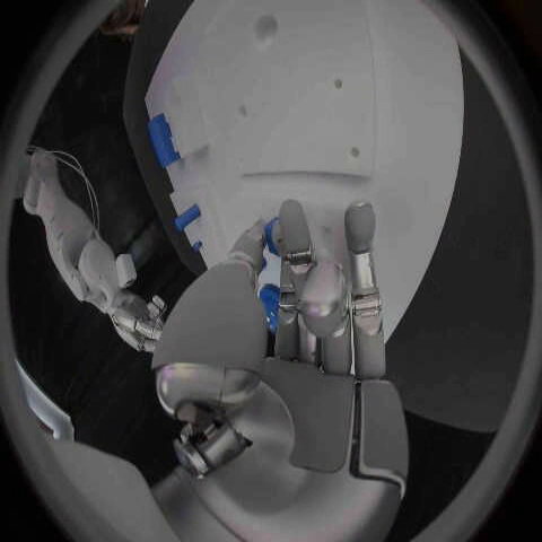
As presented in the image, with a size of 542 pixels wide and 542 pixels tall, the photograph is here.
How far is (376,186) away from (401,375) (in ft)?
0.629

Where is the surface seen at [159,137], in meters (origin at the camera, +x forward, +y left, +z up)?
(0.133, 0.142, 0.135)

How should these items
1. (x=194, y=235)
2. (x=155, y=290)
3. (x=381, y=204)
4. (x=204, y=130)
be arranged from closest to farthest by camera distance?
(x=381, y=204) < (x=204, y=130) < (x=194, y=235) < (x=155, y=290)

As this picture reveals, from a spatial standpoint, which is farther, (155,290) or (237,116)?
(155,290)

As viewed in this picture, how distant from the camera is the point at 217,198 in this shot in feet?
0.507

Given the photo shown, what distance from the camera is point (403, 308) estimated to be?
0.327 feet

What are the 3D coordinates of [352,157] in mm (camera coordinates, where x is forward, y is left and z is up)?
(71, -44, 51)

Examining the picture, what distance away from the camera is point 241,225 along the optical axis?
155mm

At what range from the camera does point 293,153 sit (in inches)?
3.47

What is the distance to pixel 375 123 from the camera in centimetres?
5.7

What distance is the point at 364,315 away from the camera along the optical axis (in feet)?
0.243

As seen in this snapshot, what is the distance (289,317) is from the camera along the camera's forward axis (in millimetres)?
101

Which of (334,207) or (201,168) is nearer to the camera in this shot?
(334,207)

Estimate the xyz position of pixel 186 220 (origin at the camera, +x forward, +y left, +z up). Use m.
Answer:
(0.174, 0.109, 0.052)

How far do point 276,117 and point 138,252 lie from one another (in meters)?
1.295

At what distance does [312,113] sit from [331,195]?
0.143 feet

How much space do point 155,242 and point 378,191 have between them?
1349 mm

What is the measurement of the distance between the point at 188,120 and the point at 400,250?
20.8cm

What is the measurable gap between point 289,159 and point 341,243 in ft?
0.194

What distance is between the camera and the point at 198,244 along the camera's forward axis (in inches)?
8.87

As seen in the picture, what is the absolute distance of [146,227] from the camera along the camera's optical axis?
34.69 inches

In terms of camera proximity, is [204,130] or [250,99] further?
[204,130]

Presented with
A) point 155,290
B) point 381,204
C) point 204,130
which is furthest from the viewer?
point 155,290
